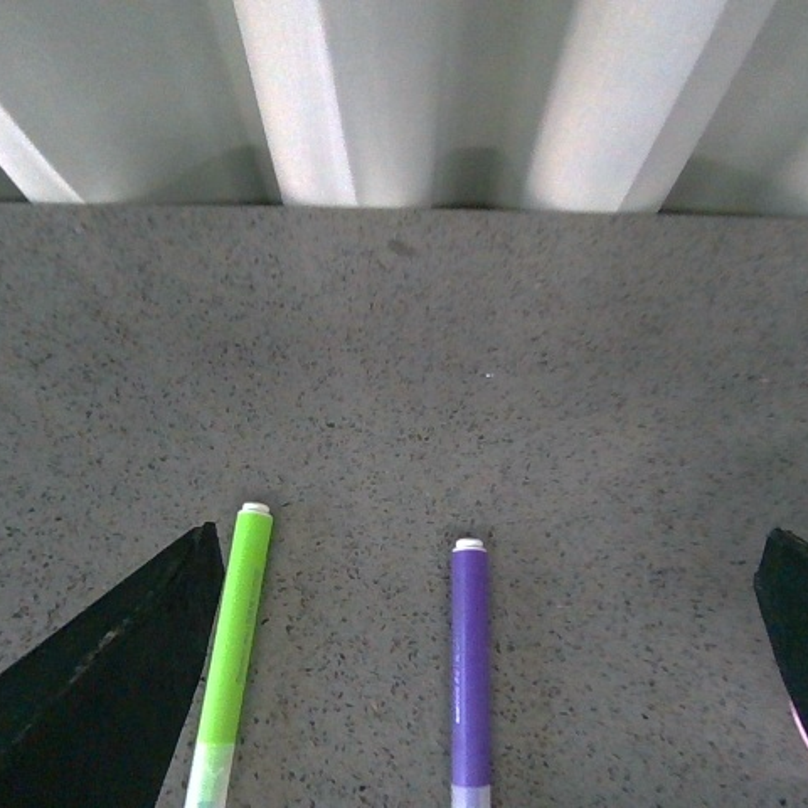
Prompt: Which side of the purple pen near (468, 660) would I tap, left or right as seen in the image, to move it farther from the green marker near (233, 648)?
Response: left

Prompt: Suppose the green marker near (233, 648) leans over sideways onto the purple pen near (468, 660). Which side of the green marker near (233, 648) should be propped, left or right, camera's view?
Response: right

